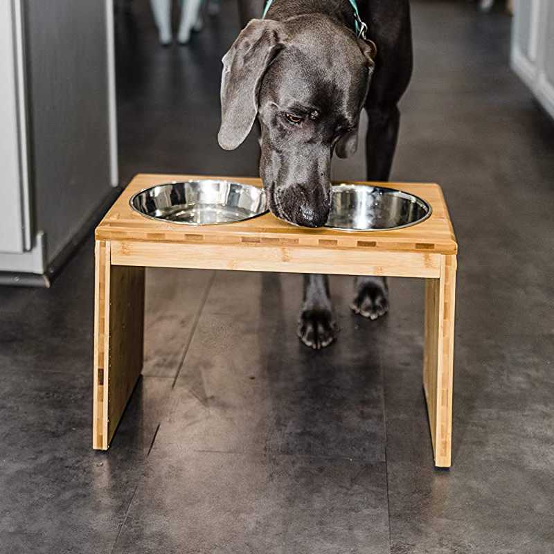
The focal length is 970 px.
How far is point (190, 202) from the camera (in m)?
1.939
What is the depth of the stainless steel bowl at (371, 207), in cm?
196.1
